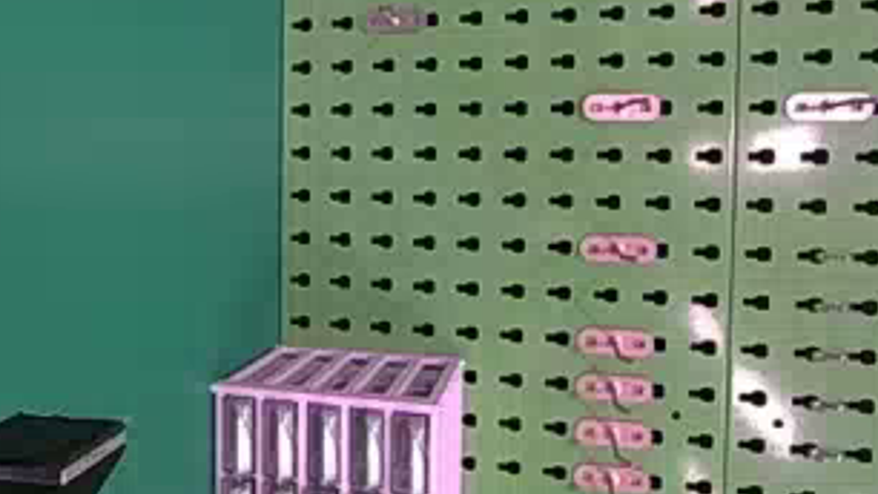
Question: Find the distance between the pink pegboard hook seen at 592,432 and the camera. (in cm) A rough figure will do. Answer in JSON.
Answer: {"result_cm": 67}

